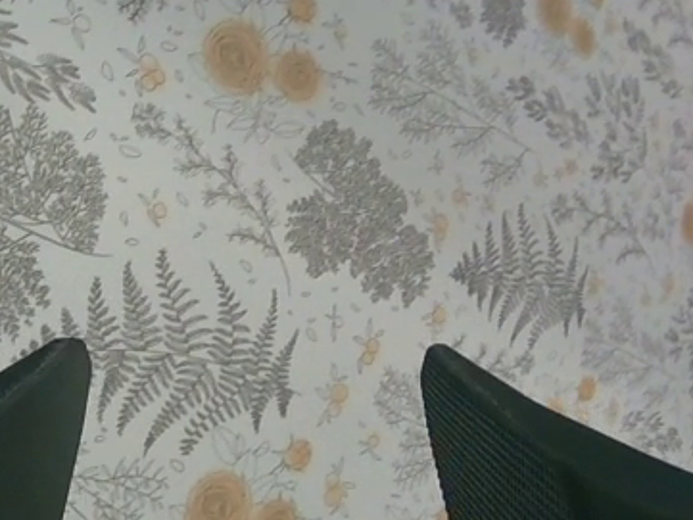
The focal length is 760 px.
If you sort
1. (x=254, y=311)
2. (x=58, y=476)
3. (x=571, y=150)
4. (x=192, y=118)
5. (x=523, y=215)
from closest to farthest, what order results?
(x=58, y=476) < (x=192, y=118) < (x=254, y=311) < (x=523, y=215) < (x=571, y=150)

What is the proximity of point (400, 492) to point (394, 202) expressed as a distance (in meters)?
0.18

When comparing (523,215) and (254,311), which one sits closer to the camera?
(254,311)

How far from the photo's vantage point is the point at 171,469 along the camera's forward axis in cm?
37.1

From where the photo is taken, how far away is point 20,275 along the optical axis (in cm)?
31.9

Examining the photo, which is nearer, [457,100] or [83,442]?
[83,442]

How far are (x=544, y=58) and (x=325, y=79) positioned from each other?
0.688 ft

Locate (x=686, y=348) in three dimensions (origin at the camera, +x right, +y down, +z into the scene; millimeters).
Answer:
(303, 79, 714)

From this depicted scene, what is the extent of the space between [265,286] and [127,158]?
0.10m

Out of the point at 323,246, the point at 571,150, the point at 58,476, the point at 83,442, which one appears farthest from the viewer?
the point at 571,150

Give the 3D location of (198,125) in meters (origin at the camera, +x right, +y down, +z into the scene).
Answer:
(-0.075, -0.068, 0.378)

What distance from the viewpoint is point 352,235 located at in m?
0.45

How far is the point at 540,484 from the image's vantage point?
0.295ft

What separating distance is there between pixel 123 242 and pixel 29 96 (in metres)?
0.08

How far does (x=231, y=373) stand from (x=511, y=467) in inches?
12.07

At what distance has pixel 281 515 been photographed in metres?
0.42

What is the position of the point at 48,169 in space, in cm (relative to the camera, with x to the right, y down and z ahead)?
(-13.4, -4.1, 32.7)

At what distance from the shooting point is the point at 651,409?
67.7 cm

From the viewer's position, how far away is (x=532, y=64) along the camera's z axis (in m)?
0.56

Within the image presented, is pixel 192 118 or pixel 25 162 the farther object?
pixel 192 118

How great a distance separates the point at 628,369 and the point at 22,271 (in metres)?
0.51

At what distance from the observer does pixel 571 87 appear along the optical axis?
1.933ft

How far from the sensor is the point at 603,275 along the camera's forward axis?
2.044ft
